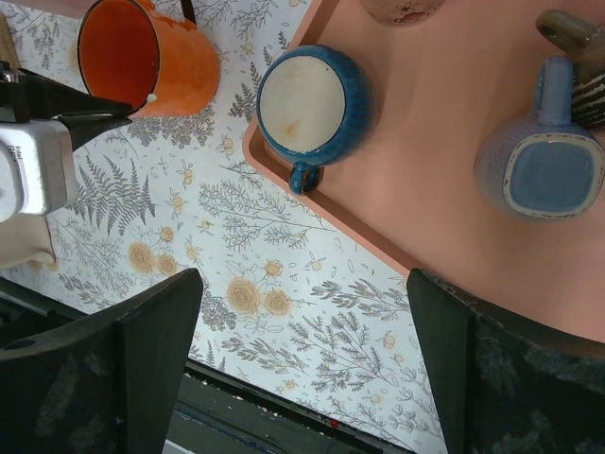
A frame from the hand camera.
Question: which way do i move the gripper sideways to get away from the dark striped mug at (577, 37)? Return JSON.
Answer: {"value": "left"}

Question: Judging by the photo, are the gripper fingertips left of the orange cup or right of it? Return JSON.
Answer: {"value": "right"}

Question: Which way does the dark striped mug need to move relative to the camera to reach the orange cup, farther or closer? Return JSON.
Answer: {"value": "farther"}

